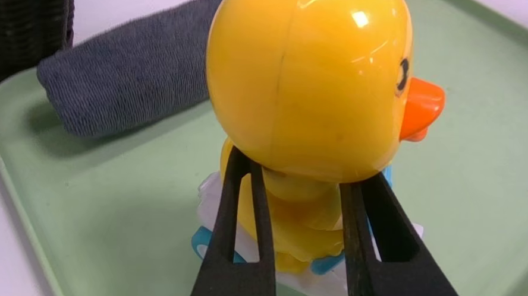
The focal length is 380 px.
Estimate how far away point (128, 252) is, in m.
0.178
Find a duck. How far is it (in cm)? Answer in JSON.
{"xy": [323, 101], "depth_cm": 9.5}
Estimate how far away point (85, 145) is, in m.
0.213
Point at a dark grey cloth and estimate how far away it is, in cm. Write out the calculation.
Position in the image: (124, 80)
Edge pixels: (127, 23), (164, 116)
Size in the image = √((164 - 127)² + (116 - 23)²) = 100 px
True size ≈ 5.4 cm
Distance from the camera = focal length × true size / size in the image = 380 × 5.4 / 100 = 20.5 cm
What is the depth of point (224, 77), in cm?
10.5
